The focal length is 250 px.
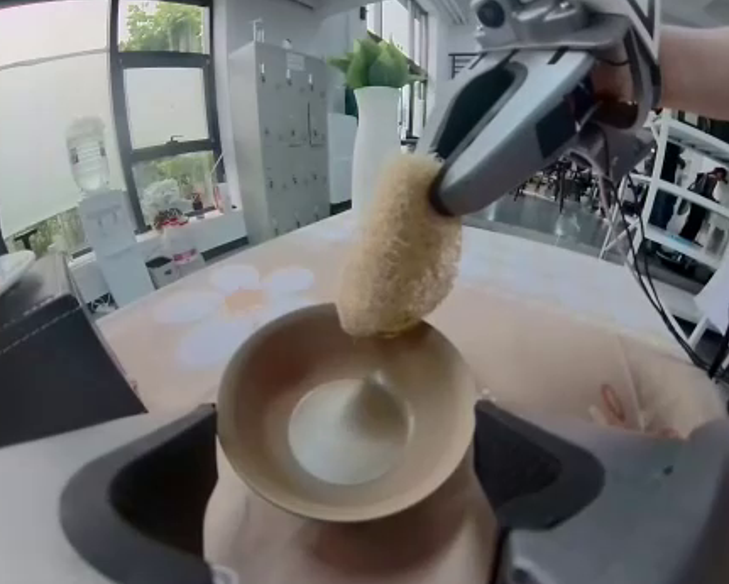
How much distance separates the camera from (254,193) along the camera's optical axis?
212.0 cm

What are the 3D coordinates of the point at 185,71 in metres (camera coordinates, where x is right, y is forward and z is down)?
(-1.630, 1.558, -2.029)

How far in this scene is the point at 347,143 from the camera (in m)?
2.703

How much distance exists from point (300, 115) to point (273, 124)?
0.341 meters

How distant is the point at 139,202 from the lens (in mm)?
1701

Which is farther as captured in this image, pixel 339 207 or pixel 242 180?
pixel 339 207

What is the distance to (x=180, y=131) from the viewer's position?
1.784 m

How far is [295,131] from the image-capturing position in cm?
206.9

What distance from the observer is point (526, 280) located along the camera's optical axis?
0.301 metres

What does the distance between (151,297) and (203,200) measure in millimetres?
2581

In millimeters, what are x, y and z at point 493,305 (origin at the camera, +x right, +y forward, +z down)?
(134, 253, 15)

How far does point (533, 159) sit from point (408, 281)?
0.257 ft

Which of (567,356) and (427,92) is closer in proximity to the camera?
(567,356)

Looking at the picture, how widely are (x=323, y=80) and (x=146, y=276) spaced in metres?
2.453

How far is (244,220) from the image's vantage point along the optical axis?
239.4 centimetres

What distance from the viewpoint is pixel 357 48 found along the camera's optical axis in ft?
0.927

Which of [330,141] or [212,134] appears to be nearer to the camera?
[212,134]

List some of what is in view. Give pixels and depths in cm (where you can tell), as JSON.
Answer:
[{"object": "straw-coloured loofah scrubber", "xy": [396, 251], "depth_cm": 11.4}, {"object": "bowl", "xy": [349, 417]}]
